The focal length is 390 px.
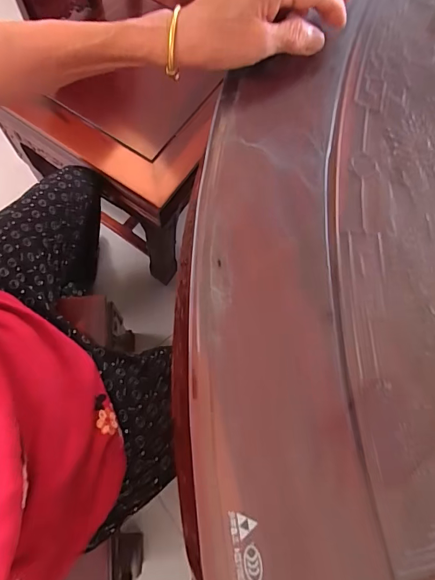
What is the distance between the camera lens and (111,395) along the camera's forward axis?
0.462 metres

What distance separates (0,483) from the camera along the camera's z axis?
0.793ft

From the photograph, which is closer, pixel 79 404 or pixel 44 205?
pixel 79 404

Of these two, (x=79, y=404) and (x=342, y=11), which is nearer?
(x=342, y=11)

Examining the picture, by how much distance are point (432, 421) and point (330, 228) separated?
0.126 metres

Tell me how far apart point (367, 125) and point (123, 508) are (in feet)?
1.501

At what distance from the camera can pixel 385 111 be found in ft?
1.004

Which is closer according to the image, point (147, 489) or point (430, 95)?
point (430, 95)

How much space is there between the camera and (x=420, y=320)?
271 mm

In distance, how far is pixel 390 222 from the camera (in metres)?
0.284

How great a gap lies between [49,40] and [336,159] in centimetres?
23.6

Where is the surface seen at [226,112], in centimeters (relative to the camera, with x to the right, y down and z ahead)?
(0.7, -13.7, 28.2)

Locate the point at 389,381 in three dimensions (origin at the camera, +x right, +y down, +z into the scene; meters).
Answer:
(0.100, 0.050, 0.260)

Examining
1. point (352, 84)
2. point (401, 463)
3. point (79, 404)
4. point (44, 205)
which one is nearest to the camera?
point (401, 463)

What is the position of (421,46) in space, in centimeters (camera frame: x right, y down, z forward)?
(17.6, -21.3, 32.9)

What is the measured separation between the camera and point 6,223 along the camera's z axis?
522 mm

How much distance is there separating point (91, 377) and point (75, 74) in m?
0.314

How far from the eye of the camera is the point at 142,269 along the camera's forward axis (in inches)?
42.69

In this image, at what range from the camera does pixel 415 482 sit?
0.249 meters

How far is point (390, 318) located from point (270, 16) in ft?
0.731

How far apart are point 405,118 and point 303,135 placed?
0.087m

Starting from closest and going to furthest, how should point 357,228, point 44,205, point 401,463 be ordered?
1. point 401,463
2. point 357,228
3. point 44,205

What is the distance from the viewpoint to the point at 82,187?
2.027ft
